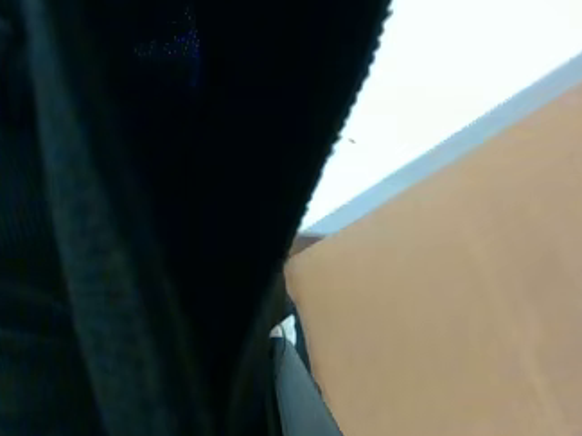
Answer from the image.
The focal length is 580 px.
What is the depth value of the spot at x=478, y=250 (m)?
It's about 0.435m away.
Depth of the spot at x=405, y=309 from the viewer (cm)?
Somewhere near 46.2cm.
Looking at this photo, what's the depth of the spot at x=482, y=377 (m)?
It's about 0.421m away.
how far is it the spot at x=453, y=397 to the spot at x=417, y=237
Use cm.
Best guess: 11.6cm.
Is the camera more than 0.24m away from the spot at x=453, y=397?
Yes.
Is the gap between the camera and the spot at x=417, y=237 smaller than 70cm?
Yes.
